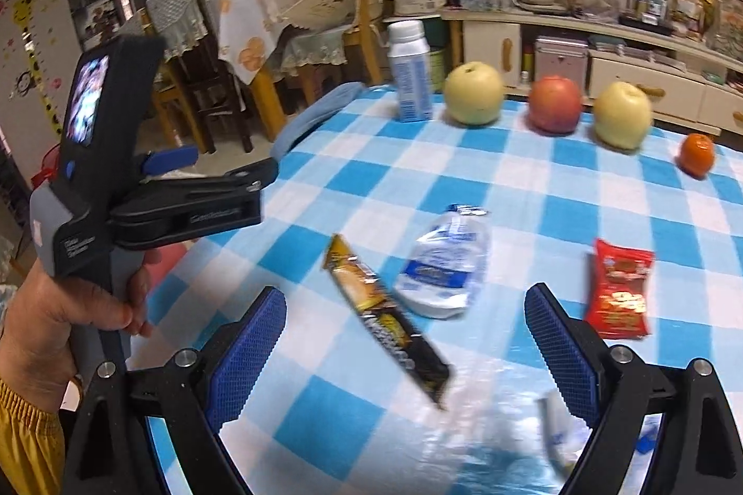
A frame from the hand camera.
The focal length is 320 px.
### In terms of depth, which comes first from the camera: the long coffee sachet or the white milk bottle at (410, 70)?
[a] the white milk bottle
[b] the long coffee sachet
b

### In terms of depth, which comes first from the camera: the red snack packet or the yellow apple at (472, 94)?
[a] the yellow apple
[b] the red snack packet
b

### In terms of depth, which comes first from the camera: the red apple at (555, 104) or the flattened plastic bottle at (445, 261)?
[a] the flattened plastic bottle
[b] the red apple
a

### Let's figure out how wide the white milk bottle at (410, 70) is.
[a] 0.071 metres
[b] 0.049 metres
b

